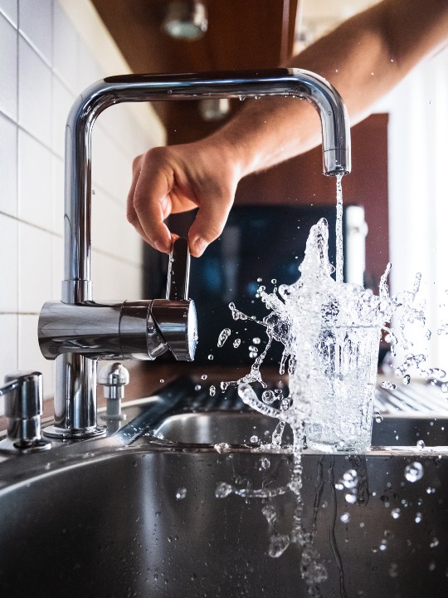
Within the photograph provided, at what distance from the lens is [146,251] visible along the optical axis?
1.04 meters

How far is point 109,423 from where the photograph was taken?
679 millimetres

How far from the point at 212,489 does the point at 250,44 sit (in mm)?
843

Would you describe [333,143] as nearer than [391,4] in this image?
Yes

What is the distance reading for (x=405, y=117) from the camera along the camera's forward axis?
1.14m

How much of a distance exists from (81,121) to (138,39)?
1.81 feet

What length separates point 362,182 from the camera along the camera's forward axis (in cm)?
111

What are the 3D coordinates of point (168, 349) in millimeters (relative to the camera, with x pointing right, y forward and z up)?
(-54, 577, -49)

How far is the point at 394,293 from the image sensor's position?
116 cm

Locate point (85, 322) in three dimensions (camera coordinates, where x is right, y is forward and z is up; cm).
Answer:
(-13, 55, -2)

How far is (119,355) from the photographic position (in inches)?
22.4

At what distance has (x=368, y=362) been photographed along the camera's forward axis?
2.00ft

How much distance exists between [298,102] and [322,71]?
0.37ft

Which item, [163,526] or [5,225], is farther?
[5,225]

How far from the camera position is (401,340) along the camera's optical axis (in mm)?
1210

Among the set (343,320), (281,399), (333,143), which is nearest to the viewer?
(333,143)

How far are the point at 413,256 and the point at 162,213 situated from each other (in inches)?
25.1

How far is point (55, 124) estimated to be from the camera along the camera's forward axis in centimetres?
86

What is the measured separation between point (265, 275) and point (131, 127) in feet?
1.15

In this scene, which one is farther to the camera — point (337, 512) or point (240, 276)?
point (240, 276)

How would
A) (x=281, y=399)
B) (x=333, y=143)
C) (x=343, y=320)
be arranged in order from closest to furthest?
(x=333, y=143) < (x=343, y=320) < (x=281, y=399)

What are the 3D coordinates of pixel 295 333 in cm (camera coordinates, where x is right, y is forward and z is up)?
(8, 66, -4)

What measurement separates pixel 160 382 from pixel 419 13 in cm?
81
